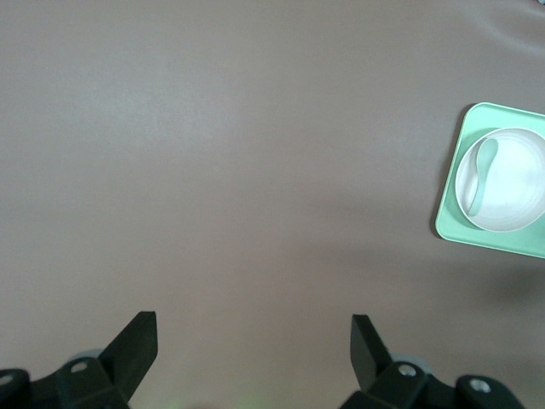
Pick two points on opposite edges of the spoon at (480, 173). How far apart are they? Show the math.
Physical size: about 15.0 cm
Edges: (468, 214), (491, 138)
Apparent size = sqrt((491 - 468)^2 + (214 - 138)^2) = 79 px
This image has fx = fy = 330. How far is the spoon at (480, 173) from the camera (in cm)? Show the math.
Depth = focal length * physical size / apparent size = 330 * 15.0 / 79 = 62.7 cm
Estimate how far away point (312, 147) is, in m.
0.618
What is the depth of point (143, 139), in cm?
60.5
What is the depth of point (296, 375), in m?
0.684
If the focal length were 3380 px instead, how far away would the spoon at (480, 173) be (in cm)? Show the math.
Depth = focal length * physical size / apparent size = 3380 * 15.0 / 79 = 641.8 cm
